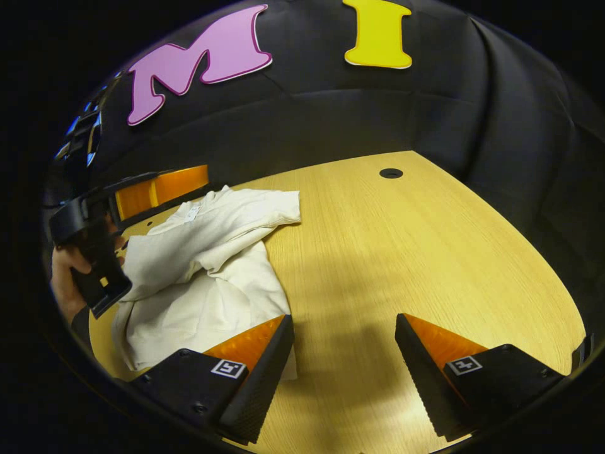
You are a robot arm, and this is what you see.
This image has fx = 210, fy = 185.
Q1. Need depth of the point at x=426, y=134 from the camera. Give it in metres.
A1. around 0.455 m

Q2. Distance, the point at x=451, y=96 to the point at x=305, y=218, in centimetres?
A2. around 56.2 cm

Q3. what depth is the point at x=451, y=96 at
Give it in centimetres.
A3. around 33.3 cm

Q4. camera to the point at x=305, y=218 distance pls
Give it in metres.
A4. around 0.354 m

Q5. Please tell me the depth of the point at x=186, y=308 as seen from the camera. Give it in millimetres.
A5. around 239 mm

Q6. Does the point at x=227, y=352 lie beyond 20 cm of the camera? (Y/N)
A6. N

